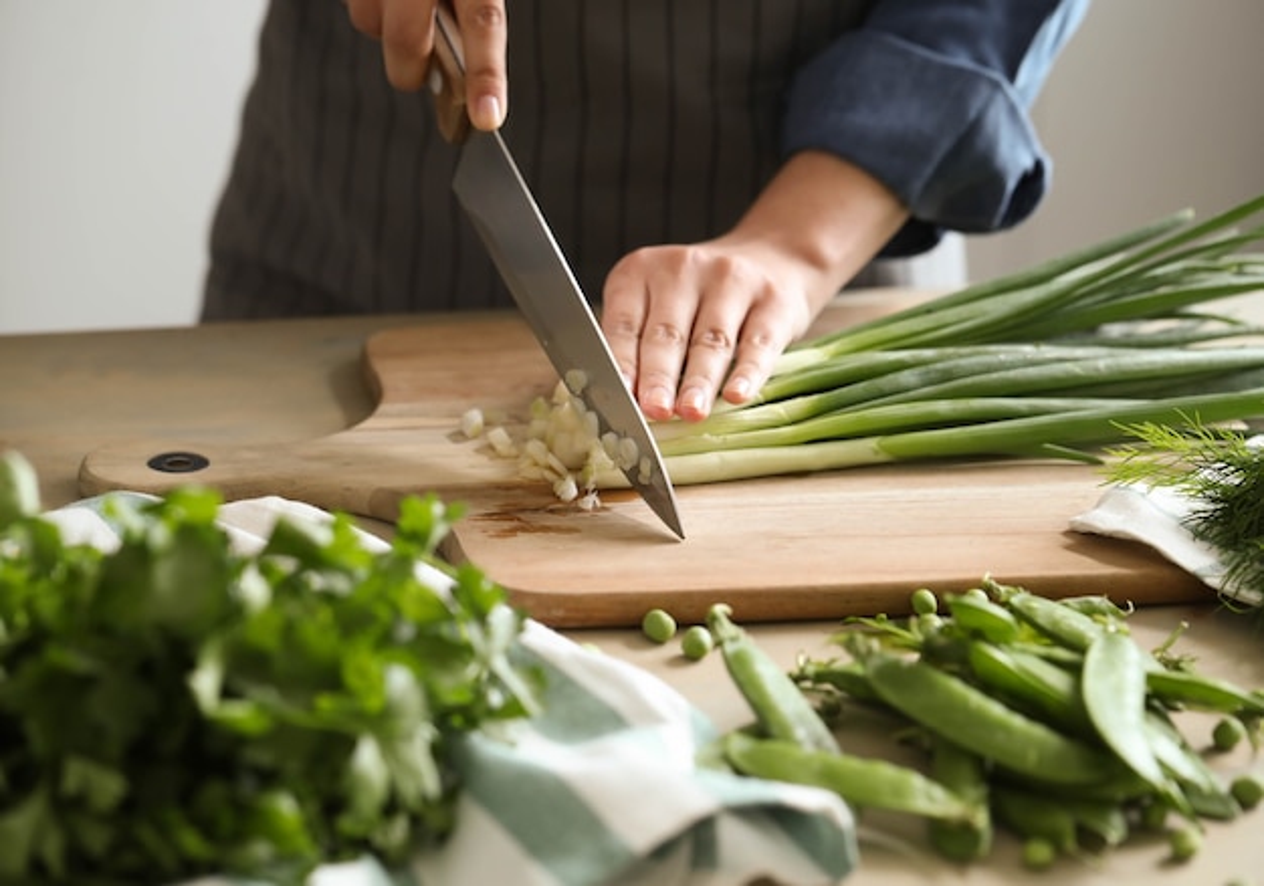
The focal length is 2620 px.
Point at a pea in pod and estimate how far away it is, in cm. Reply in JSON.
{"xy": [849, 778], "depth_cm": 80.9}
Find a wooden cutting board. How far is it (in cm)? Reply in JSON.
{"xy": [630, 541], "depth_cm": 99.2}
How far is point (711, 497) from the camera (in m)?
1.038
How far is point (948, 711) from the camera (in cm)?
82.7
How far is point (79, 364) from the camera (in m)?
1.218
